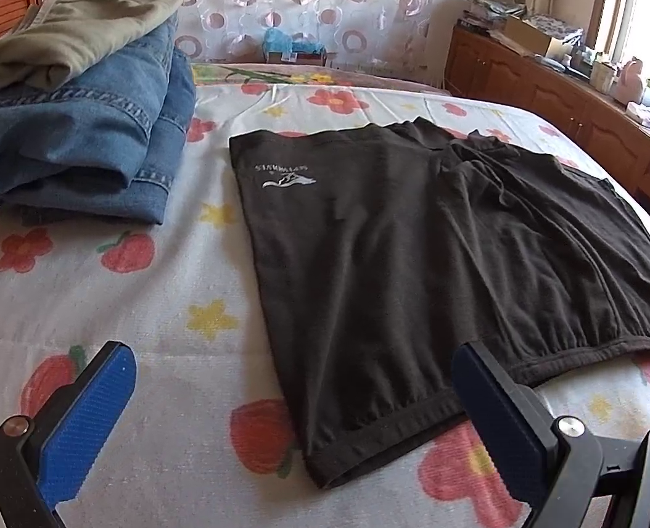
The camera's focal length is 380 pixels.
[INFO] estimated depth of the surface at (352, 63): 184.7cm.
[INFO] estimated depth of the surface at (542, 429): 6.7cm.
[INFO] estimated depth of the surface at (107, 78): 17.3cm.
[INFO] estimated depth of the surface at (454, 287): 19.4cm.
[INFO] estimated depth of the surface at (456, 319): 18.0cm.
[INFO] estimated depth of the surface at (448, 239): 21.9cm.
